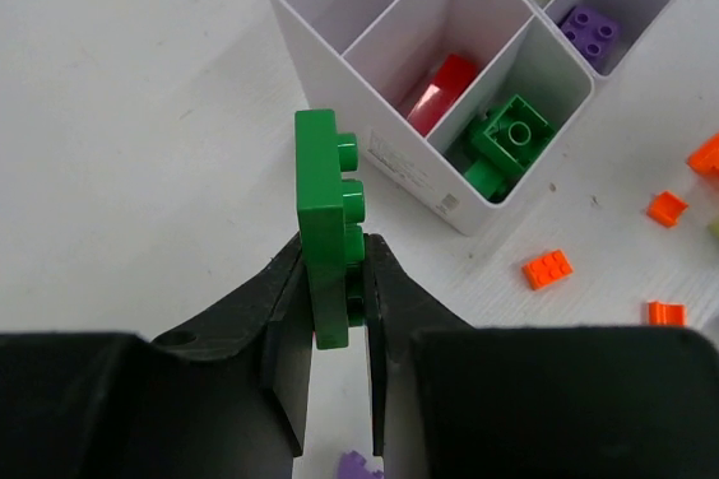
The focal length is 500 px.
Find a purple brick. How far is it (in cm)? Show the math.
Pixel: (592, 32)
Edge pixels: (566, 19), (610, 49)
Size in the image = sqrt((610 - 566)^2 + (49 - 19)^2) = 53 px
Real size: about 3.3 cm
Distance = focal length * real size / size in the image = 500 * 3.3 / 53 = 31.1 cm
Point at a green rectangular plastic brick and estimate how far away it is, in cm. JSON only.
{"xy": [329, 200], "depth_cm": 10.4}
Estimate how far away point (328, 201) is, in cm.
10.4
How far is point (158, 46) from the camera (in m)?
0.370
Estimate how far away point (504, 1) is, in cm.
26.3
